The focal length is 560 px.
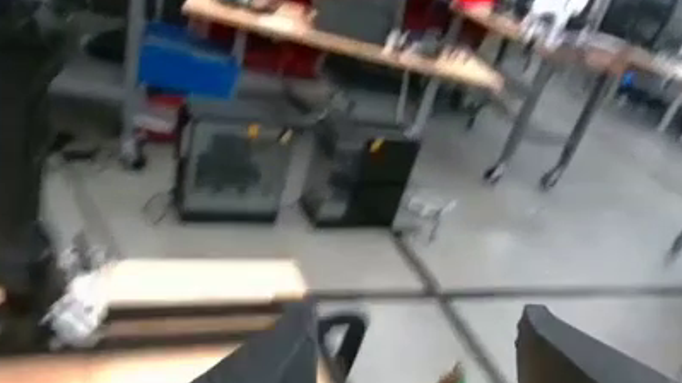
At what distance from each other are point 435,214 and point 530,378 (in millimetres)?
3147

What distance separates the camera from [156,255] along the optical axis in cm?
225.4

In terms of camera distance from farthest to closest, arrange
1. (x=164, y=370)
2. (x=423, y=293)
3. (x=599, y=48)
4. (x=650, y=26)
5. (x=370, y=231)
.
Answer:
(x=650, y=26) → (x=599, y=48) → (x=370, y=231) → (x=423, y=293) → (x=164, y=370)

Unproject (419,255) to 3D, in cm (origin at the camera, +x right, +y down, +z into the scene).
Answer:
(40.3, 32.9, 279.5)

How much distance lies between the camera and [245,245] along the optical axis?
248.0 cm

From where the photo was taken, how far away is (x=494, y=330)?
239.0 cm

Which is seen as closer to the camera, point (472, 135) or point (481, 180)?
point (481, 180)

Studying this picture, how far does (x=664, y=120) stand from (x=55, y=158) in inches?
262.44

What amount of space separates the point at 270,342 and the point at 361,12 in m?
3.186

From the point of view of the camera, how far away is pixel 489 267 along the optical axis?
112.99 inches

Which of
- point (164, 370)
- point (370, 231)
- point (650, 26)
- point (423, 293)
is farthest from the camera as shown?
point (650, 26)

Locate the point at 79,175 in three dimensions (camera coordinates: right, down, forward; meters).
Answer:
(-1.220, -0.072, 2.626)

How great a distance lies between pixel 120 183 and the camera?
2.663m

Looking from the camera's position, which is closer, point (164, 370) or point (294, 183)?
point (164, 370)

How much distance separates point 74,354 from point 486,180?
3.562m

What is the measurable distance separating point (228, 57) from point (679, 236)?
128.71 inches

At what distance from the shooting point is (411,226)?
119.86 inches

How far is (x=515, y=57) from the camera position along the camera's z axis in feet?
13.016

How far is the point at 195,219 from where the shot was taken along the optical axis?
2.563 m

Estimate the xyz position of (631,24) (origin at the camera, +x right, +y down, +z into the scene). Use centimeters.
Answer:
(246.6, -140.9, 467.6)

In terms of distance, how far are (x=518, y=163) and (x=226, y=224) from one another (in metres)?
2.756

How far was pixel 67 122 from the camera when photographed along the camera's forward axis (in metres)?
2.843

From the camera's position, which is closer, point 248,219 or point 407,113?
point 248,219
